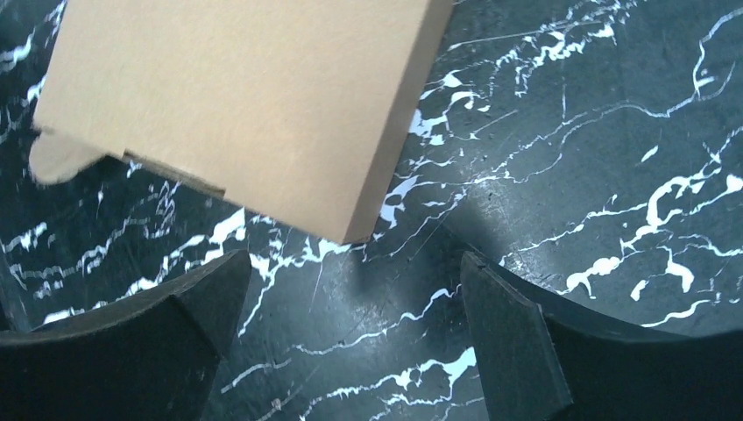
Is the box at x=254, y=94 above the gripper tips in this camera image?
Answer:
yes
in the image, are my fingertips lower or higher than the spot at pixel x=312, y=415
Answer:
higher
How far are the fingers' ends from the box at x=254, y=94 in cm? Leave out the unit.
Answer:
8.7
